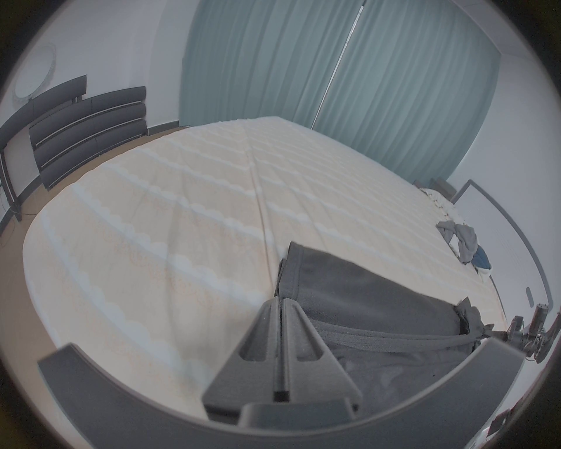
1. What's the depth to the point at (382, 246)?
approx. 25.8 centimeters
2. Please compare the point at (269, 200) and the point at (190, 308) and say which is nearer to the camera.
the point at (190, 308)
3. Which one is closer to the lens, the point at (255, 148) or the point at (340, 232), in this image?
the point at (340, 232)
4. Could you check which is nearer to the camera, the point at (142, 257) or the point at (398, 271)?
the point at (142, 257)
